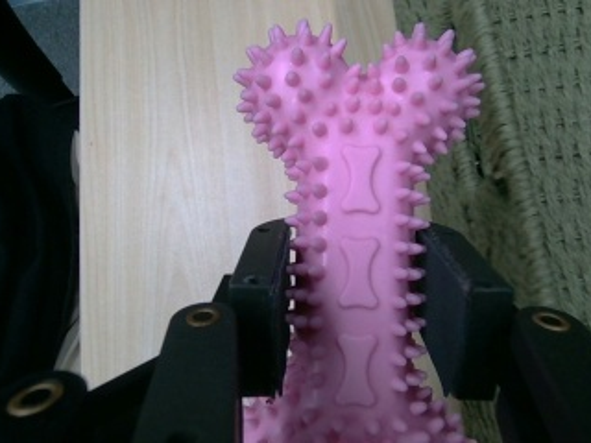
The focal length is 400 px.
Which of the two, the spot at pixel <542, 322> or the spot at pixel <233, 100>, is further from the camera? Answer in a sentence.
Answer: As for the spot at pixel <542, 322> and the spot at pixel <233, 100>, the farther away is the spot at pixel <233, 100>.
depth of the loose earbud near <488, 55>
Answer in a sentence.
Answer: This image doesn't seem to have a loose earbud in it.
Is the spot at pixel <276, 104> more distant from the camera than 0.05 meters? Reply YES or NO.
Answer: YES
Give the pixel coordinates of the toy.
Answer: <359, 194>
